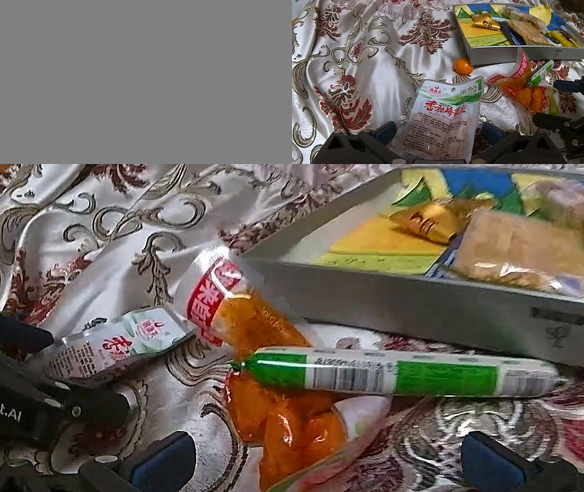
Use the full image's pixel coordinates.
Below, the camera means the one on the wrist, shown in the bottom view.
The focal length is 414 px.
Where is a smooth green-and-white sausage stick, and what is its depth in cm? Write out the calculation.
Pixel: (401, 378)
Edge pixels: (399, 394), (401, 352)
Size in pixels = √((401 - 399)² + (394 - 352)²) = 42 px
Actual size ≈ 1.7 cm
Depth = focal length · actual size / size in pixels = 414 · 1.7 / 42 = 16.8 cm
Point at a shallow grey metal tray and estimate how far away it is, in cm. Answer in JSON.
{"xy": [488, 310], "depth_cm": 16.9}
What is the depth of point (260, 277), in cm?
24.2
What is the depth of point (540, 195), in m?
0.30
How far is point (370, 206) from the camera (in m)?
0.36
